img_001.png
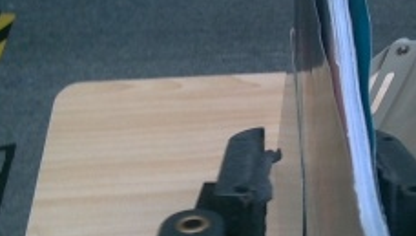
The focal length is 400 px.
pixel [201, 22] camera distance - 55.5 in
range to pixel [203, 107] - 16.7 in
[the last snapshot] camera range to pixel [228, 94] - 17.1 in
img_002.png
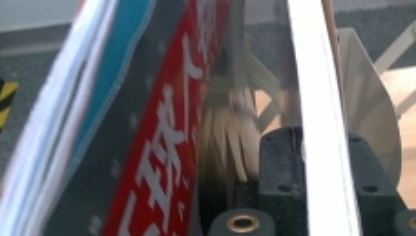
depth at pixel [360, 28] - 57.8 in
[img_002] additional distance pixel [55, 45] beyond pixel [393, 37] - 10.7 in
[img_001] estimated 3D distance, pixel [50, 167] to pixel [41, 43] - 44.4 in
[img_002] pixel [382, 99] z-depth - 9.0 in
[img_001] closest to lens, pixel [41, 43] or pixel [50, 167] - pixel [50, 167]
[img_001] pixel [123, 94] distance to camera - 17.4 in
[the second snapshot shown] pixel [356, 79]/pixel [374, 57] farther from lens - pixel [374, 57]
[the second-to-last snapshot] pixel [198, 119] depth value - 16.4 in
